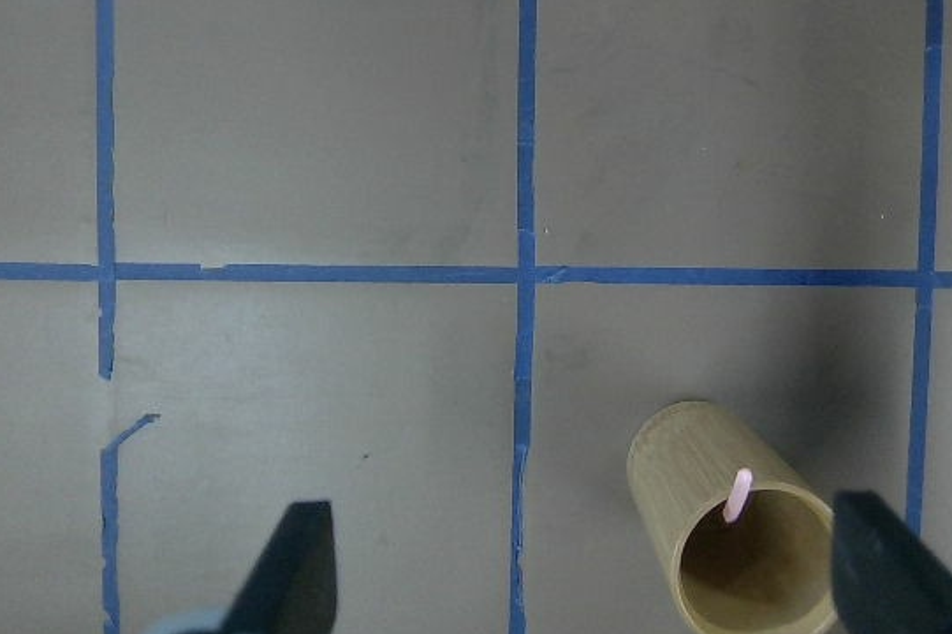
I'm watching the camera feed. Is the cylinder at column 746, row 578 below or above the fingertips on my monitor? The cylinder at column 746, row 578 appears below the fingertips in the camera image.
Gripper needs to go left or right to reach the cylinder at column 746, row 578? The answer is right.
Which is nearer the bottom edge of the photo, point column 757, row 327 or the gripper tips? The gripper tips are nearer the bottom of the photo than point column 757, row 327.
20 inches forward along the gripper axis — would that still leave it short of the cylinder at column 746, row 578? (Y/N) N
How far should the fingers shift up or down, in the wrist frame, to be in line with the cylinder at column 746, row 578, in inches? Moving 6.3 inches down aligns it.
